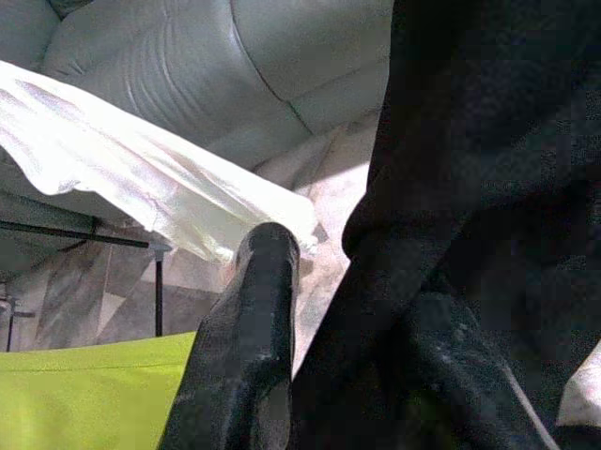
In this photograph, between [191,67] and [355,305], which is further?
[191,67]

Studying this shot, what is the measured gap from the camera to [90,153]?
474 millimetres

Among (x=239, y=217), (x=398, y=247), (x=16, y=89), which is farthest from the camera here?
(x=239, y=217)

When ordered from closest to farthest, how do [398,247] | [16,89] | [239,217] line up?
[398,247], [16,89], [239,217]

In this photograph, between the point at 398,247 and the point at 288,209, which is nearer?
the point at 398,247

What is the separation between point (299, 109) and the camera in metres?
0.797

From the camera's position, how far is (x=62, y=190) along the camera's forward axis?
551 millimetres

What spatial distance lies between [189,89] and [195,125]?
73 millimetres

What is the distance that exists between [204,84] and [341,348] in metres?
0.683

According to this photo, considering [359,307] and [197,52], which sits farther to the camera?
[197,52]

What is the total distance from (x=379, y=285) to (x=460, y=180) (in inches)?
0.82

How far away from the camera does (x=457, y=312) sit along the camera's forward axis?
0.200 ft

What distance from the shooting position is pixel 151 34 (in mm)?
727

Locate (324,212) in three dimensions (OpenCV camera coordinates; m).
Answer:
(0.058, -0.029, 0.921)

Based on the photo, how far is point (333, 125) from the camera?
892 mm

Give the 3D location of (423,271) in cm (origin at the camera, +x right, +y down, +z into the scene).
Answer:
(2.0, 0.8, 6.2)

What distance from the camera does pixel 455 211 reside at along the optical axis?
2.25 inches

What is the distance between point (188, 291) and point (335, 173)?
50.3 cm

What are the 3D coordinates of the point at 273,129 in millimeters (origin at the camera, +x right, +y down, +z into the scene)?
(-59, -209, 835)

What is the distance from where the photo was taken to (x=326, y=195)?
931 millimetres

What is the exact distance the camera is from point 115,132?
453 millimetres

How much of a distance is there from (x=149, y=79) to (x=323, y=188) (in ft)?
1.480
